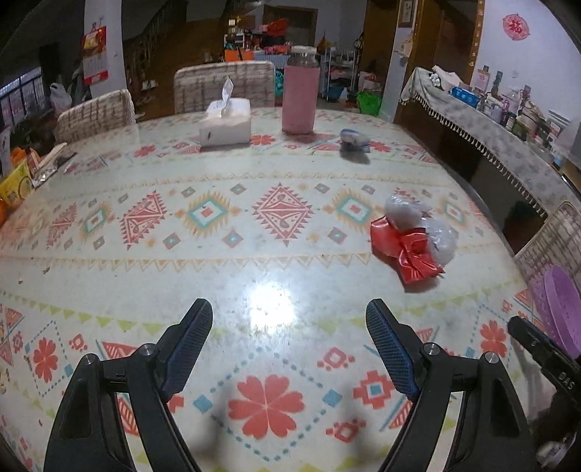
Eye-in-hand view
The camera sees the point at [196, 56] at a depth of 238.9cm.
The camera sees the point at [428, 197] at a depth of 33.1cm.
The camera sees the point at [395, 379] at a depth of 7.1cm.
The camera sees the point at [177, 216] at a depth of 26.2cm.
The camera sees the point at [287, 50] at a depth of 217.3cm.
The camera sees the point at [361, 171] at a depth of 36.2cm.
